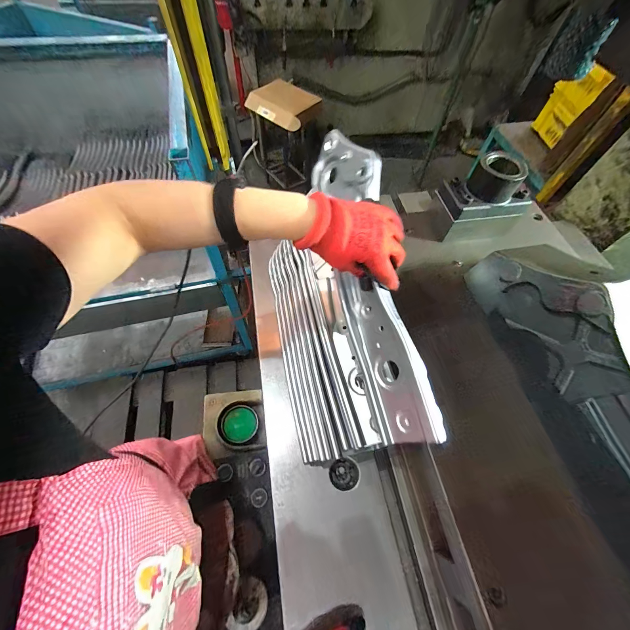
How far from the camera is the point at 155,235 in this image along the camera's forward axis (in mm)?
311

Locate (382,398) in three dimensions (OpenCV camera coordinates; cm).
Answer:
(8.3, 10.2, 34.7)

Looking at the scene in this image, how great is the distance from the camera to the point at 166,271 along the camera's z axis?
0.985 m

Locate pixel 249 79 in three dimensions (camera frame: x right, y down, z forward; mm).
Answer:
(-513, -1850, 2232)

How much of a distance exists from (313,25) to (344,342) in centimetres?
228.7

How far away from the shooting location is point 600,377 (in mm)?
301

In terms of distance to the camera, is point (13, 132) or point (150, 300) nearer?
point (150, 300)

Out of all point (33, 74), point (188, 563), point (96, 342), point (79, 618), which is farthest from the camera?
point (96, 342)

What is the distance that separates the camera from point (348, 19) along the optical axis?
174.1 centimetres

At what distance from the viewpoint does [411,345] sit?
32.3 cm

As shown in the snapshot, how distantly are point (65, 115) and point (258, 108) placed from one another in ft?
3.585

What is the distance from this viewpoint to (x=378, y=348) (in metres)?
0.357

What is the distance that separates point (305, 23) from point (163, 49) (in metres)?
1.392

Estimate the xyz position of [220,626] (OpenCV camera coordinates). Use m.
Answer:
(-0.132, 0.437, 0.398)

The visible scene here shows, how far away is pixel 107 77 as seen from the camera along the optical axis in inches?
35.80

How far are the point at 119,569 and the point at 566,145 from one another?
4.554 feet

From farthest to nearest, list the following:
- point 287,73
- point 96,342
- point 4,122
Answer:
point 287,73 > point 96,342 > point 4,122

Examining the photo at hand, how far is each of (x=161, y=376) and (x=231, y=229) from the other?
0.940m

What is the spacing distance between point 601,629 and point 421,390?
29.7 centimetres

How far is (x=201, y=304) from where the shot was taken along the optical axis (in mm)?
1022

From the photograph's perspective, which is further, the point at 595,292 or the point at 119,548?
the point at 595,292

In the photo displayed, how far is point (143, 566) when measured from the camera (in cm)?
21.1

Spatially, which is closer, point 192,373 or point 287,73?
point 192,373
